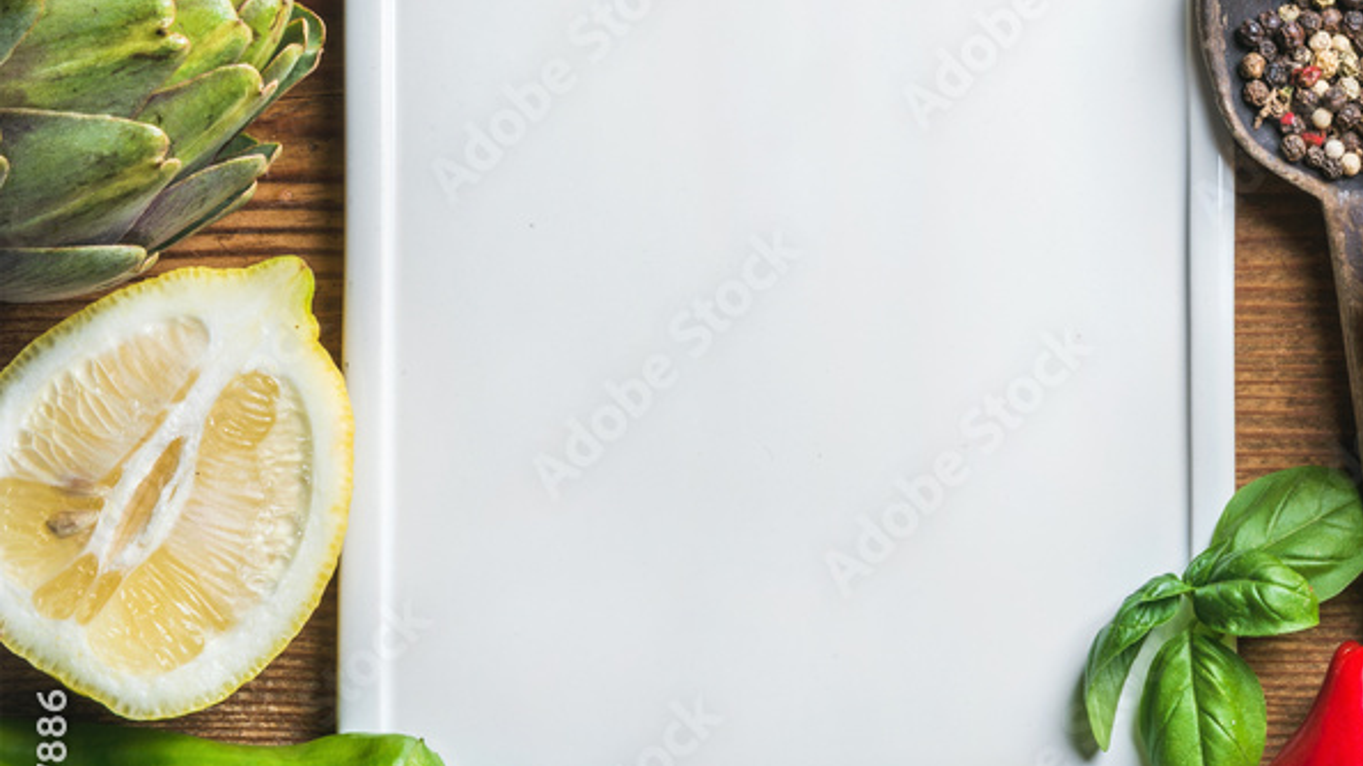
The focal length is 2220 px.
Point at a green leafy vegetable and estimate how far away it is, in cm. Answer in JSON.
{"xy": [1208, 622], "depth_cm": 44.5}
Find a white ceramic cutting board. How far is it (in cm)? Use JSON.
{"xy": [776, 186], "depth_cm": 45.5}
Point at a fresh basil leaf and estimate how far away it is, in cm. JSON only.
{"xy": [1201, 730], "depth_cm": 44.6}
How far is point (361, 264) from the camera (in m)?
0.451
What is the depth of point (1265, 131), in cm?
45.3
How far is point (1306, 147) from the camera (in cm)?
45.0
